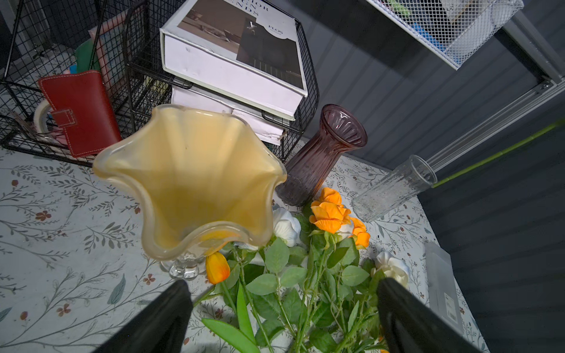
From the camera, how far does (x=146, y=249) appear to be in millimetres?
125

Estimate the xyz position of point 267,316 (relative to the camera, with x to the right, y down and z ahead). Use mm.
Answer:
(-24, 218, 327)

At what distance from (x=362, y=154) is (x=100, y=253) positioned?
75.2cm

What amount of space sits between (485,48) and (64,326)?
3.004 ft

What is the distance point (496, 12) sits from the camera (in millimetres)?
329

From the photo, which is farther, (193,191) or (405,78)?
(405,78)

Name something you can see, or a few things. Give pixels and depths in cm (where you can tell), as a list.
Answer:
- clear vase (395,187)
- creamy-yellow vase (189,171): 23.2 cm

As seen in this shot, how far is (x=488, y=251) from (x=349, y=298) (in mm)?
518

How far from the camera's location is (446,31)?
342mm

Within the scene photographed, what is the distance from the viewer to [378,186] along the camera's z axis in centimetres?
50.8

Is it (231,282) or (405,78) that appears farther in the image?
(405,78)

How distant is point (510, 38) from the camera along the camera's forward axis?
18.24 inches

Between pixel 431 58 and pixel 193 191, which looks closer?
pixel 193 191

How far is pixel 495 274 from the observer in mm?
556

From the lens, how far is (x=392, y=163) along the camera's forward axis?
2.575 ft

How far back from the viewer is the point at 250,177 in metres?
0.224

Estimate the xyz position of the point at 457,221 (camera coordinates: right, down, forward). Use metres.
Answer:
(0.589, 0.144, 0.664)

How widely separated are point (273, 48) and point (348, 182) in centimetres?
44.3
